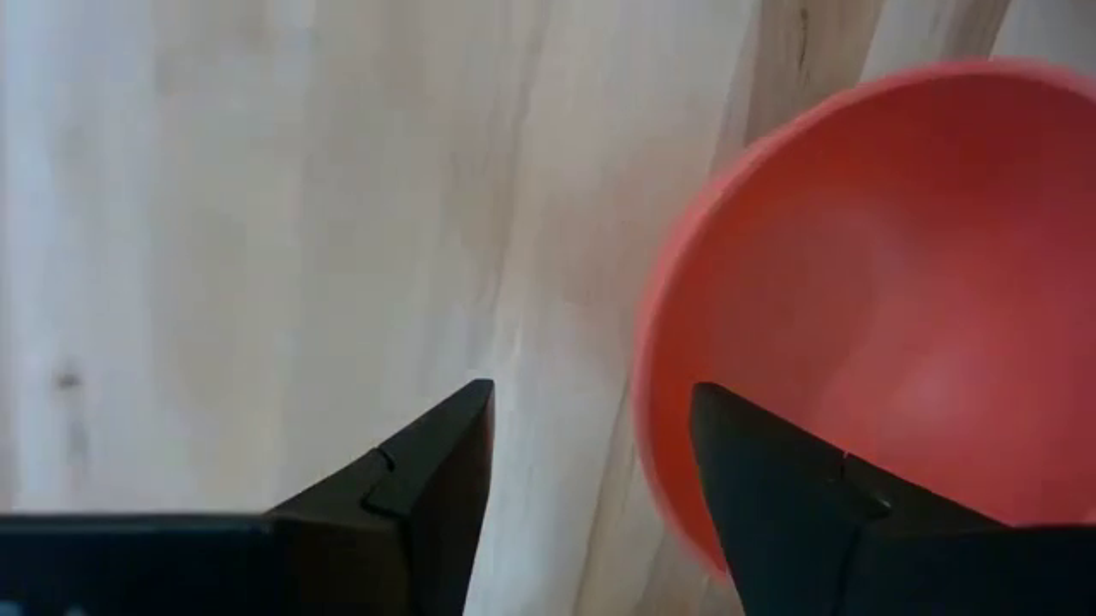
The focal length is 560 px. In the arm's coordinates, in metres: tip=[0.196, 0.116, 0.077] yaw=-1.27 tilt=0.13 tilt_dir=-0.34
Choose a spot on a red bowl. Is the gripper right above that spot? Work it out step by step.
Red bowl: pixel (874, 293)
Going straight down, the gripper lands at: (560, 300)
Error right in the image ≈ 0.115 m
Error up in the image ≈ 0.003 m
Image right, in the arm's axes = (cos(yaw), sin(yaw)) = (cos(-1.27), sin(-1.27)) = (0.296, -0.955)
Image up, in the arm's axes = (-sin(yaw), cos(yaw)) = (0.955, 0.296)
Move = error right * image right + error up * image up = 0.115 * (0.296, -0.955) + 0.003 * (0.955, 0.296) = (0.037, -0.109) m
Goal = tip + move = (0.196, 0.116) + (0.037, -0.109) = (0.233, 0.007) m
Distance to move = sqrt(0.037^2 + (-0.109)^2) = 0.115 m
Lined up (within 0.02 m)? 0.115 >= 0.02, so no
